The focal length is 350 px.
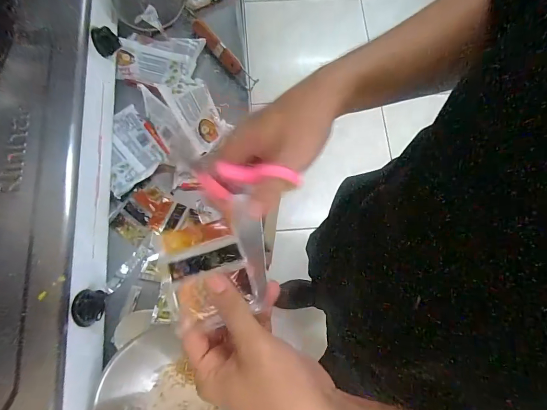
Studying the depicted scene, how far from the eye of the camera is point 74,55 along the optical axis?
50.5 cm

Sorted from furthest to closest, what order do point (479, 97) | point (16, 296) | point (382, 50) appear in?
point (16, 296), point (479, 97), point (382, 50)

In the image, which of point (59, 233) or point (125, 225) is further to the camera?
point (125, 225)

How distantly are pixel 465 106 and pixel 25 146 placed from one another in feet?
1.80

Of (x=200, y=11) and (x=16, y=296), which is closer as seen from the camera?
(x=16, y=296)

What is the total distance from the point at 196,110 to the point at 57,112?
0.653 feet

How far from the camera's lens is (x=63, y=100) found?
1.676ft

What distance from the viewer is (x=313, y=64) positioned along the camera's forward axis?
1928 millimetres

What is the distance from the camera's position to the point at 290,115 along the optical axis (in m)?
0.28

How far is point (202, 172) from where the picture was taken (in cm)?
57.2

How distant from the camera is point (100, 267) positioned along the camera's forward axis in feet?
1.74

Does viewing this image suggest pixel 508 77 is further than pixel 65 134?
No

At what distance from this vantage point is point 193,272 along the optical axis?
0.27 metres

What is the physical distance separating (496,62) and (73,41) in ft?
1.76

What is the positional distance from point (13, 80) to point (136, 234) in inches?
10.60

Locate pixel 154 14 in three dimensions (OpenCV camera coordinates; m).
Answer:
(-0.221, -0.355, 0.644)

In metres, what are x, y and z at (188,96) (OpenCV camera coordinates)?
(-0.136, -0.173, 0.553)

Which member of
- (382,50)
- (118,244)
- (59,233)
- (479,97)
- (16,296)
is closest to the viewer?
(382,50)

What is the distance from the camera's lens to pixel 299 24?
175.8 centimetres

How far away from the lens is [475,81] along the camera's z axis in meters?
0.33

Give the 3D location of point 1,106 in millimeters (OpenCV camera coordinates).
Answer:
(-362, -132, 463)

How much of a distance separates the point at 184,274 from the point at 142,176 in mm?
334

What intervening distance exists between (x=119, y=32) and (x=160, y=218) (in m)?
0.34
